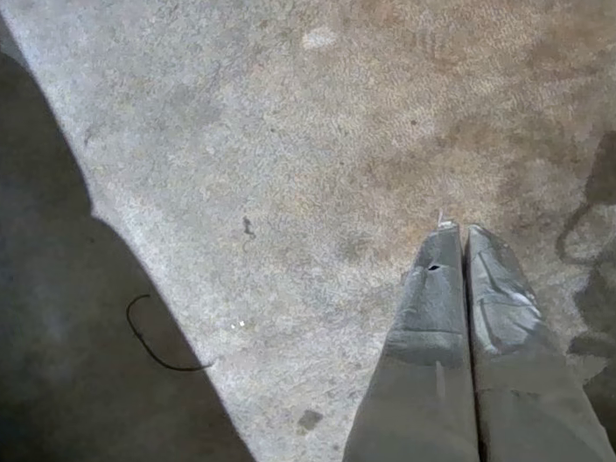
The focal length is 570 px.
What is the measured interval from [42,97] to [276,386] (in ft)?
1.072

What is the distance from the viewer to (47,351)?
0.585 metres

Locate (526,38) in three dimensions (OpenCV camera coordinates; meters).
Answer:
(0.181, -0.160, 0.455)

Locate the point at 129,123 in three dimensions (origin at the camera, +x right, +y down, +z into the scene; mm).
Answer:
(-150, -91, 531)

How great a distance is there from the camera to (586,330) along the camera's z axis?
1.550ft

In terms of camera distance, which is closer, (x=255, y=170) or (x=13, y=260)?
(x=255, y=170)

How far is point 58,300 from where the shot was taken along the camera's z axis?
57.3 centimetres

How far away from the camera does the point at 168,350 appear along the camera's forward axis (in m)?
0.557

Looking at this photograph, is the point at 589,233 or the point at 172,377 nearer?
the point at 589,233

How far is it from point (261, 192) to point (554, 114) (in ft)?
0.857

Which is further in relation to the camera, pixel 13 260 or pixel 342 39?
pixel 13 260

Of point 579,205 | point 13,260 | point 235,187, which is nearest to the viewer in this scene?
point 579,205

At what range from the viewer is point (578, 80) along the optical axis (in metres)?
0.449

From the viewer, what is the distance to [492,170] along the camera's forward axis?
47.5 centimetres

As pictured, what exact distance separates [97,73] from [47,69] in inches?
1.73

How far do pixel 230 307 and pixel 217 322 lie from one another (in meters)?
0.020

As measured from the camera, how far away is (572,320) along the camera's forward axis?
0.475 m

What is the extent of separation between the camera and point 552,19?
0.449m

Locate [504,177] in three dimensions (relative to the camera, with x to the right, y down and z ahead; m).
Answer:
(0.171, -0.047, 0.474)

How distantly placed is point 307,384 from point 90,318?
0.213m

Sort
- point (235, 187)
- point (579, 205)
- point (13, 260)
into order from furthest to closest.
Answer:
point (13, 260)
point (235, 187)
point (579, 205)

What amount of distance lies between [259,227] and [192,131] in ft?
0.325

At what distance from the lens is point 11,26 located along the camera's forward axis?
0.541 metres
